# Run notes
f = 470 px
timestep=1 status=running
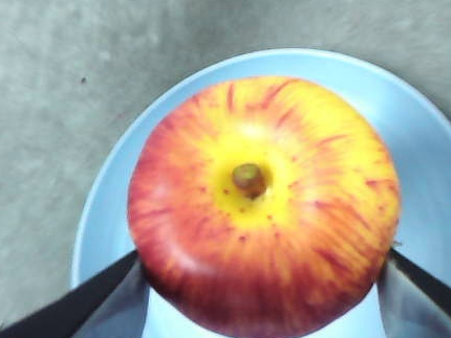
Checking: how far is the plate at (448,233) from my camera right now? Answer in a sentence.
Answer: The camera is separated from the plate at (448,233) by 21.0cm.
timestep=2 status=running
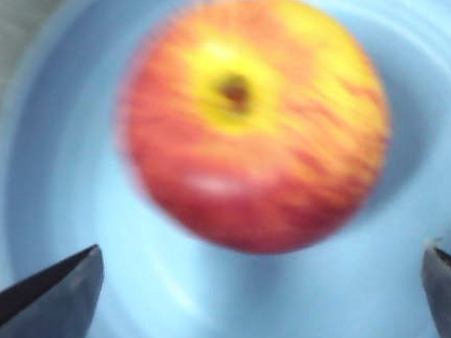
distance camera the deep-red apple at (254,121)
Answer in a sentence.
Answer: Along the camera's viewing axis, the deep-red apple at (254,121) is 10.6cm out.
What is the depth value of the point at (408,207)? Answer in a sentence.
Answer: The point at (408,207) is at a depth of 16.2cm.
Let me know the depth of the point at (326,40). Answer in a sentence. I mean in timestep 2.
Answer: The distance from the camera to the point at (326,40) is 11.1cm.
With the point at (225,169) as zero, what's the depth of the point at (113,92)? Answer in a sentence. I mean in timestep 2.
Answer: The depth gap between the point at (225,169) and the farther point at (113,92) is 9.1cm.
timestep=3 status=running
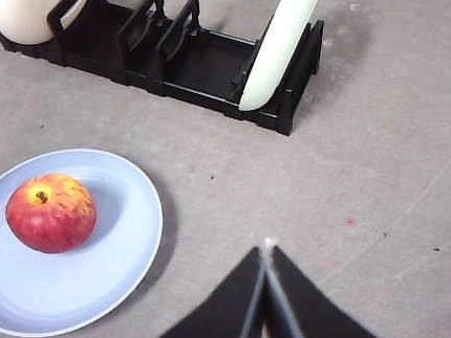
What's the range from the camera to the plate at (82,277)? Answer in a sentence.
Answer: The range from the camera to the plate at (82,277) is 47.7cm.
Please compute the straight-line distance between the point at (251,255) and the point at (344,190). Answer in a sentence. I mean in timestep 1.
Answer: Taking depth into account, the point at (251,255) and the point at (344,190) are 2.5cm apart.
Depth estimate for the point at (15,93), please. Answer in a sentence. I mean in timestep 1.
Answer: The point at (15,93) lies at roughly 35.0cm from the camera.
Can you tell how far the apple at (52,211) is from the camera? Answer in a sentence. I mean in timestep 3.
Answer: The apple at (52,211) appears at a camera distance of 43.2cm.
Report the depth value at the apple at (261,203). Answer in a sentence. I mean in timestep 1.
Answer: The apple at (261,203) sits 10.5cm from the camera.
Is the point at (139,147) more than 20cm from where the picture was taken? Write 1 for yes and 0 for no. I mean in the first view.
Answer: 1
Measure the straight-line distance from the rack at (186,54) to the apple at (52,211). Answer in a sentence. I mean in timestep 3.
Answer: The distance from the rack at (186,54) to the apple at (52,211) is 28.2cm.
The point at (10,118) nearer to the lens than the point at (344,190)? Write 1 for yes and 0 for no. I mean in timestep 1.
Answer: 0
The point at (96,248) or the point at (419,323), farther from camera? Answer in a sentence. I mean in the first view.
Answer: In terms of distance to the camera, between the point at (96,248) and the point at (419,323) the larger belongs to the point at (96,248).
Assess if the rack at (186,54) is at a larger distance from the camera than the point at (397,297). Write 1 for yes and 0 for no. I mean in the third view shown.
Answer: 1
